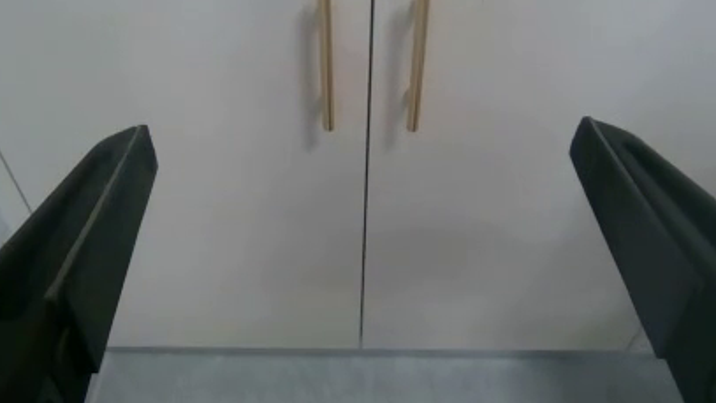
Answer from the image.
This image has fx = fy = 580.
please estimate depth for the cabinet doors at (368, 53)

50.1 centimeters

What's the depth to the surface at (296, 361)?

98.0 centimeters

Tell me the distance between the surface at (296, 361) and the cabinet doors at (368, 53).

63.4 centimeters

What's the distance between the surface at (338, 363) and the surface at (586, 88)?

62.9 centimeters

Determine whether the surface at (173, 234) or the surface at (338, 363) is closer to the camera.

The surface at (173, 234)

